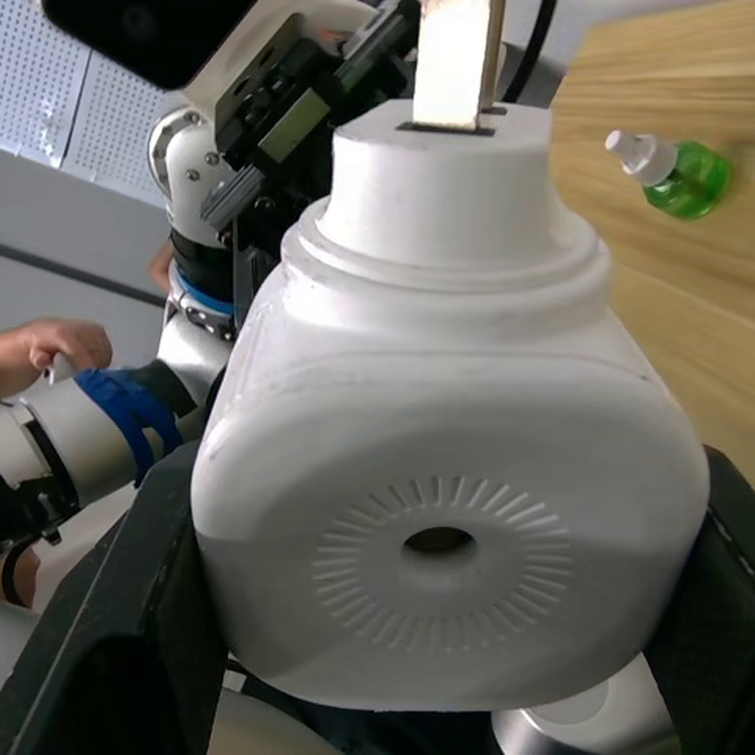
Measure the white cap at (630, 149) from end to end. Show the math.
Actual size: about 4.6 cm
Edges: (607, 138), (672, 171)
Apparent size = sqrt((672 - 607)^2 + (171 - 138)^2) = 73 px
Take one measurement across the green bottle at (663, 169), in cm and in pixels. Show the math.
Actual size: about 3.8 cm
Edges: (648, 201), (677, 144)
Apparent size = sqrt((677 - 648)^2 + (201 - 144)^2) = 64 px
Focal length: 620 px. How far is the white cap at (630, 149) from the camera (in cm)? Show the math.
Depth = focal length * actual size / apparent size = 620 * 4.6 / 73 = 39.1 cm
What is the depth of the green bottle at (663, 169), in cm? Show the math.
Depth = focal length * actual size / apparent size = 620 * 3.8 / 64 = 36.8 cm
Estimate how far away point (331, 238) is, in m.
0.066
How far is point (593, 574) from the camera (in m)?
0.070
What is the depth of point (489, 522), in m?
0.067
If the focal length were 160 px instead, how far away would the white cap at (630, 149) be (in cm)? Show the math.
Depth = focal length * actual size / apparent size = 160 * 4.6 / 73 = 10.1 cm
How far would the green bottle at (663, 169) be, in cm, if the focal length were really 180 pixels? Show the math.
Depth = focal length * actual size / apparent size = 180 * 3.8 / 64 = 10.7 cm
